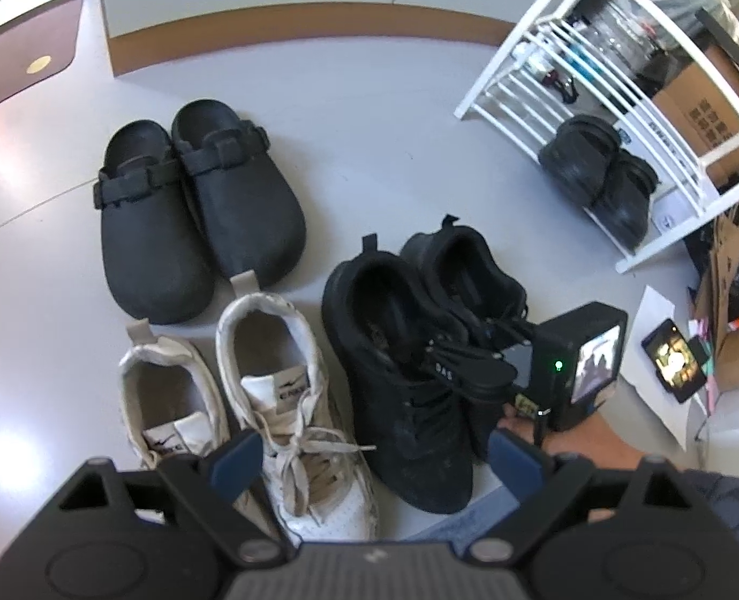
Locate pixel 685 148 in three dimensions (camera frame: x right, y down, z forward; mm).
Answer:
(657, -343, 589)

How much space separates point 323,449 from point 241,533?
25.5 centimetres

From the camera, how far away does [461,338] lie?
372mm

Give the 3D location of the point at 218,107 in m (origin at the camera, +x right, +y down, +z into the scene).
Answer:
(-0.209, -0.273, 0.478)

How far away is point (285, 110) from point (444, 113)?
0.28 metres

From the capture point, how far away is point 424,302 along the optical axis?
1.318ft

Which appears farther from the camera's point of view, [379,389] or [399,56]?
[399,56]

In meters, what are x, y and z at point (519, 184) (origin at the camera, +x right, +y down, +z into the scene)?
(0.259, -0.205, 0.636)

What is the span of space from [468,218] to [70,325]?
0.55m

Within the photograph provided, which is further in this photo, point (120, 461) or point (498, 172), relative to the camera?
point (498, 172)

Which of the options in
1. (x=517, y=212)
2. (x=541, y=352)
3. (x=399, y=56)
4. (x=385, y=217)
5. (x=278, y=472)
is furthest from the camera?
(x=399, y=56)

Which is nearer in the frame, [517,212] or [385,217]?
[385,217]

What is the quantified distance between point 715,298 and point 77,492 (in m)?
1.02

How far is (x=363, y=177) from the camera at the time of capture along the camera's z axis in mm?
538

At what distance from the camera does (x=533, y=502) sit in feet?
0.24

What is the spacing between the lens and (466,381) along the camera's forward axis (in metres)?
0.30

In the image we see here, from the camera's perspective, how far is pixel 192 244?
380 mm

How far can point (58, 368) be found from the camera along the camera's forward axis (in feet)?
1.10

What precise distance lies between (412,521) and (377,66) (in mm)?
734

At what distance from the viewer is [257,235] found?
395mm

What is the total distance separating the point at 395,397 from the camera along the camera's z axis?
1.163 ft

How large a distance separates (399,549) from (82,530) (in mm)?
64

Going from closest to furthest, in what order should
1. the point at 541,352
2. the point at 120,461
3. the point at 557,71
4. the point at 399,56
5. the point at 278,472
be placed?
the point at 541,352 < the point at 278,472 < the point at 120,461 < the point at 399,56 < the point at 557,71
